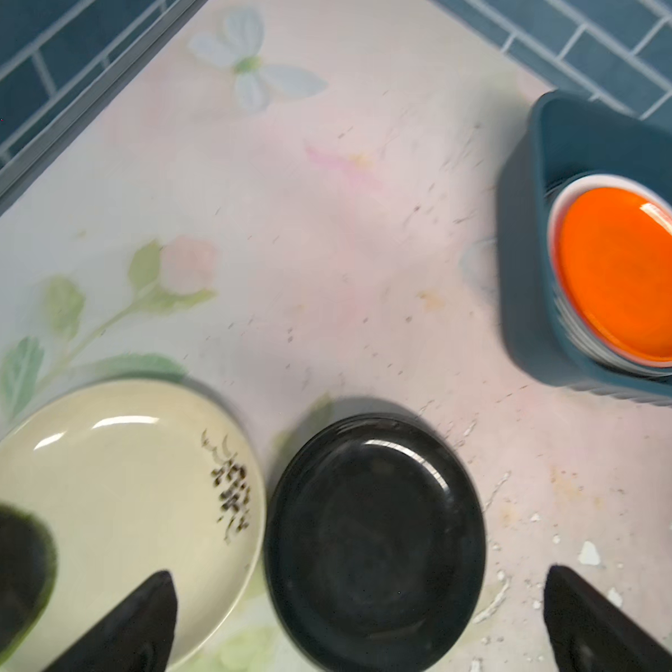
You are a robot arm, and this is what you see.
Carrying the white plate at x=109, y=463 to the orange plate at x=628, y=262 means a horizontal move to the right in the frame.
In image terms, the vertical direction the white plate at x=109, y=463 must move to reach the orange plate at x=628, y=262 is up.
